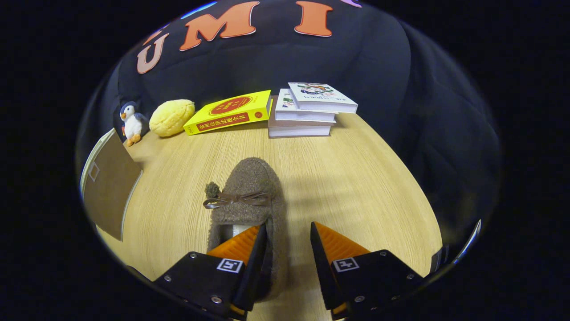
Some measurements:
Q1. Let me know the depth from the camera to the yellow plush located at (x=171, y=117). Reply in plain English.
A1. The yellow plush located at (x=171, y=117) lies at roughly 12.2 inches from the camera.

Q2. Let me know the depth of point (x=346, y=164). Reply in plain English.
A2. Point (x=346, y=164) lies at roughly 11.3 inches from the camera.

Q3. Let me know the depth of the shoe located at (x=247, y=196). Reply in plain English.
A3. The shoe located at (x=247, y=196) lies at roughly 5.9 inches from the camera.

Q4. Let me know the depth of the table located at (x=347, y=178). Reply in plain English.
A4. The table located at (x=347, y=178) lies at roughly 10.2 inches from the camera.

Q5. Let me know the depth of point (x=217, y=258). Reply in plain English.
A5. Point (x=217, y=258) lies at roughly 2.5 inches from the camera.

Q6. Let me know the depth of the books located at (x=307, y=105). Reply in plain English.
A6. The books located at (x=307, y=105) lies at roughly 12.7 inches from the camera.

